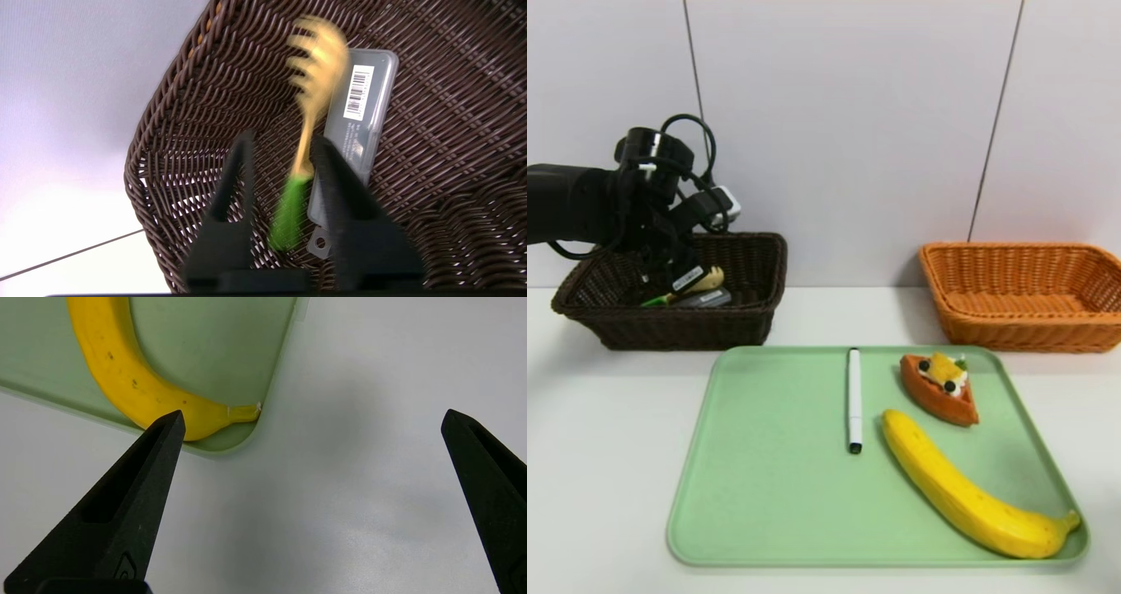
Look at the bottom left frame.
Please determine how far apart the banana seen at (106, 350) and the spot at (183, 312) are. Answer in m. About 0.065 metres
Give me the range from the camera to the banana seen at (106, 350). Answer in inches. About 8.2 inches
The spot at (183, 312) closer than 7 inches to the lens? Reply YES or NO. NO
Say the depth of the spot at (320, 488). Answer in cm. About 22.7 centimetres
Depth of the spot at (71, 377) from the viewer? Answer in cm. About 25.3 centimetres
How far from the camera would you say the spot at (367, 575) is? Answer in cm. About 22.0 centimetres
